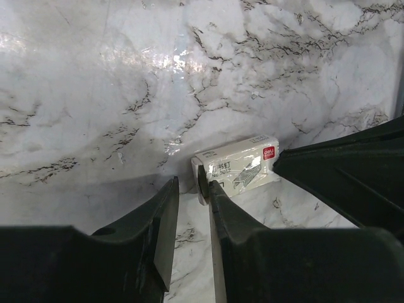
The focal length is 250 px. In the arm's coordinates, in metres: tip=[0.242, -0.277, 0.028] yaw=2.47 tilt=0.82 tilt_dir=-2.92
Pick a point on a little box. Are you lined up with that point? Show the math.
Little box: pixel (243, 165)
Spot straight below the gripper: (181, 178)
Error right in the picture: about 0.037 m
Error up in the picture: about 0.006 m
Picture right, in the arm's axes = (cos(yaw), sin(yaw)) = (cos(2.47), sin(2.47)) = (-0.783, 0.622)
Picture up, in the arm's axes = (-sin(yaw), cos(yaw)) = (-0.622, -0.783)
Move = error right * picture right + error up * picture up = 0.037 * (-0.783, 0.622) + 0.006 * (-0.622, -0.783) = (-0.033, 0.018) m
Target = tip + move = (0.242, -0.277) + (-0.033, 0.018) = (0.209, -0.259) m
Distance to move = sqrt((-0.033)^2 + 0.018^2) = 0.038 m
Lined up (within 0.02 m)? 0.038 >= 0.02, so no
